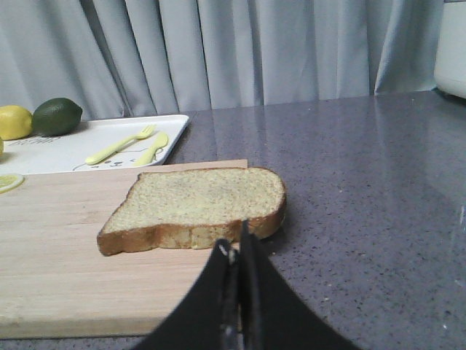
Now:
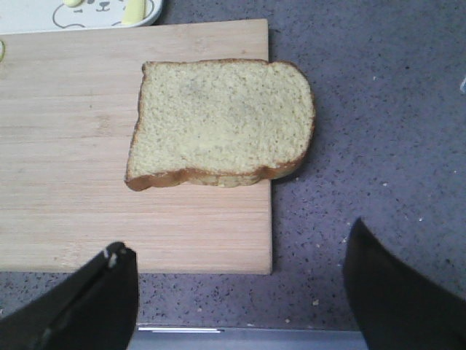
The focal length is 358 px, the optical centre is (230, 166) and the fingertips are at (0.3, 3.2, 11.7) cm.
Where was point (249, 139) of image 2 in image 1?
[224, 205]
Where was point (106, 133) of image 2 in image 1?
[91, 221]
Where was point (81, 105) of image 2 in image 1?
[75, 206]
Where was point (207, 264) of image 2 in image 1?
[167, 309]
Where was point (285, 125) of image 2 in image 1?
[258, 197]
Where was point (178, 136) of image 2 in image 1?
[158, 207]
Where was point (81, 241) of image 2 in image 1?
[31, 296]
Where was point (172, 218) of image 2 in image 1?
[137, 273]
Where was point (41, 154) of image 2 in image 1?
[21, 236]
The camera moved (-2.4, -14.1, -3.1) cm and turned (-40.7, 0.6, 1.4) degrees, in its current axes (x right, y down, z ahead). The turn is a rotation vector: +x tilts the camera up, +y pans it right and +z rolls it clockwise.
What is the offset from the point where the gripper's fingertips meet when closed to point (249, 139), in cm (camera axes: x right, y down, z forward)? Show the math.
In image 1: (224, 205)
Lens distortion: small
With the camera's turn undone = (224, 205) rotated by (40.7, -0.6, -1.4) degrees = (216, -80)
Parallax in y = -80 - 139 = -219 px
Pixels from centre = -80 - 166 = -246 px
Depth = (focal length * move down - pixels from centre * move ahead) / parallax = (358 * (-14.1) - (-246) * (-3.1)) / (-219) = (-5047.8 - 762.6) / (-219) = -5810.4 / (-219) = 26.5 cm
Right of the camera = (x - centre x) * depth / focal length = (249 - 230) * 26.5 / 358 = 1.4 cm
Down from the camera = (y - centre y) * depth / focal length = (139 - 166) * 26.5 / 358 = -2.0 cm
From the fingertips = (right, down, depth) - fingertips = (1.4, -2.0, 26.5) - (0.3, 3.2, 11.7) = (1.1, -5.2, 14.8) cm
Between the fingers? no
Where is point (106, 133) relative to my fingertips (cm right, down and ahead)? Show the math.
In image 1: (91, 221)
Lens distortion: small
With the camera's turn undone = (91, 221) rotated by (40.7, -0.6, -1.4) degrees = (62, -53)
Parallax in y = -53 - 133 = -186 px
Pixels from centre = -53 - 166 = -219 px
Depth = (focal length * move down - pixels from centre * move ahead) / parallax = (358 * (-14.1) - (-219) * (-3.1)) / (-186) = (-5047.8 - 678.9) / (-186) = -5726.7 / (-186) = 30.8 cm
Right of the camera = (x - centre x) * depth / focal length = (106 - 230) * 30.8 / 358 = -10.7 cm
Down from the camera = (y - centre y) * depth / focal length = (133 - 166) * 30.8 / 358 = -2.8 cm
From the fingertips = (right, down, depth) - fingertips = (-10.7, -2.8, 30.8) - (0.3, 3.2, 11.7) = (-11.0, -6.0, 19.1) cm
Between the fingers? no
